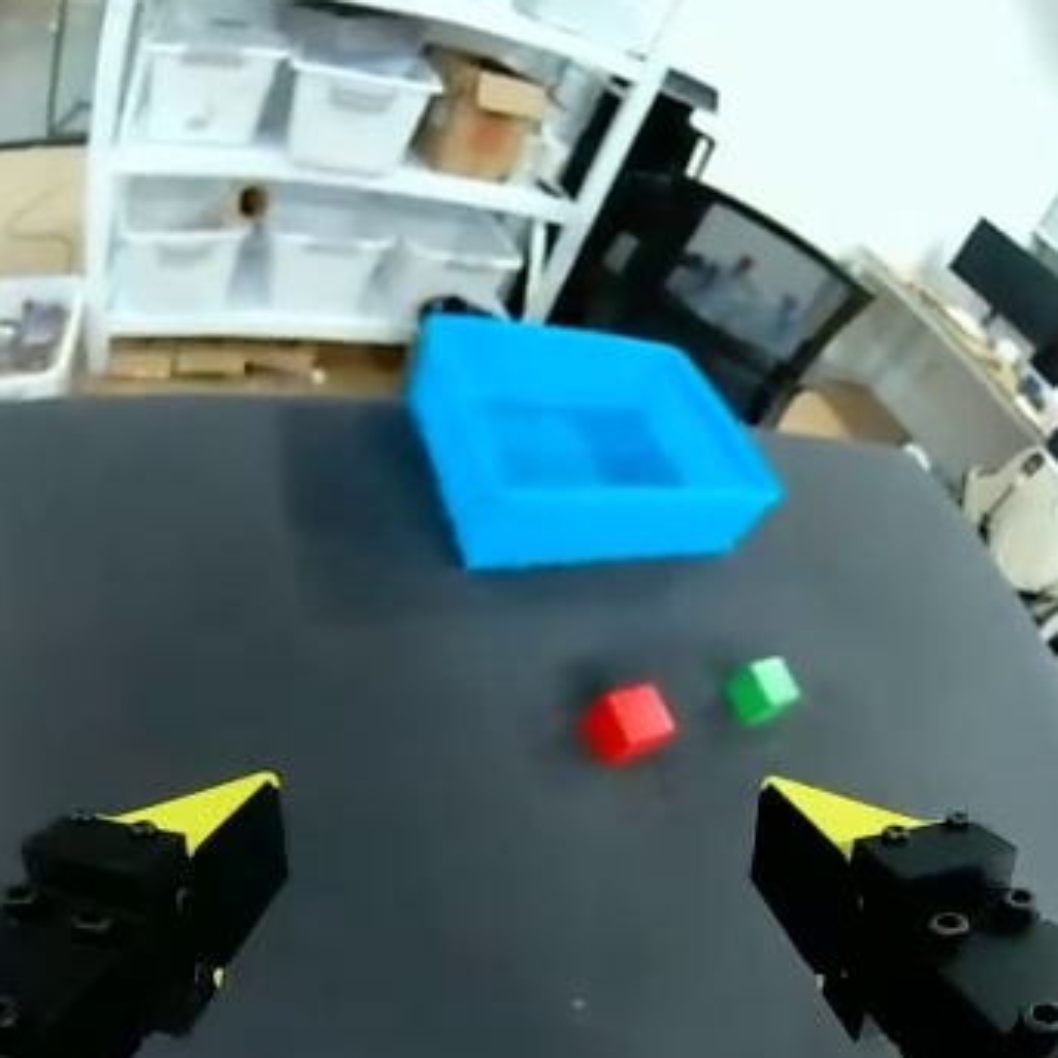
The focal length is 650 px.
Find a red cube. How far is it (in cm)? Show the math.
Pixel: (626, 725)
Edge pixels: (591, 742), (663, 706)
Apparent size = sqrt((663 - 591)^2 + (742 - 706)^2) = 80 px
True size: about 4.2 cm
Distance from the camera = focal length * true size / apparent size = 650 * 4.2 / 80 = 34.1 cm
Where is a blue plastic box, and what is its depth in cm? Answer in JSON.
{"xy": [586, 447], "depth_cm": 50.4}
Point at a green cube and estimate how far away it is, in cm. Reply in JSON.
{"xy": [762, 688], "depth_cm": 37.1}
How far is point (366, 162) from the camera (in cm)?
112.9
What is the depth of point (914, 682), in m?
0.479
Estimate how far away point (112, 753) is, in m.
0.232
